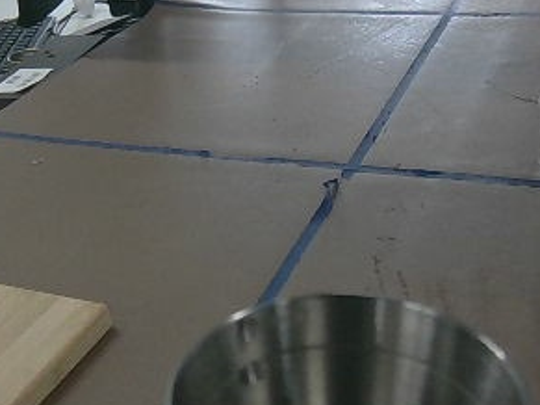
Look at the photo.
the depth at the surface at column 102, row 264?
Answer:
62.0 centimeters
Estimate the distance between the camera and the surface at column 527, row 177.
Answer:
66.6 centimeters
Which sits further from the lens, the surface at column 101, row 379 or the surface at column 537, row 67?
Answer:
The surface at column 537, row 67
